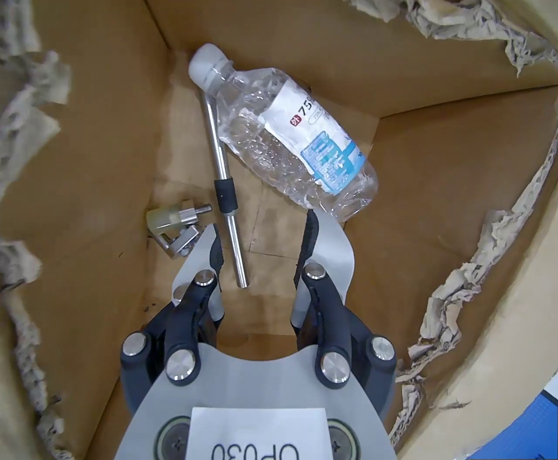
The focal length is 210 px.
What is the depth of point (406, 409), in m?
0.14
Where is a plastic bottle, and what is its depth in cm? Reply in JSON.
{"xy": [277, 130], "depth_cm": 15.8}
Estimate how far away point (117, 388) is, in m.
0.18
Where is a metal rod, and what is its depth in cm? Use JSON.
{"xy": [208, 101], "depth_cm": 17.7}
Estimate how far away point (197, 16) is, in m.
0.12
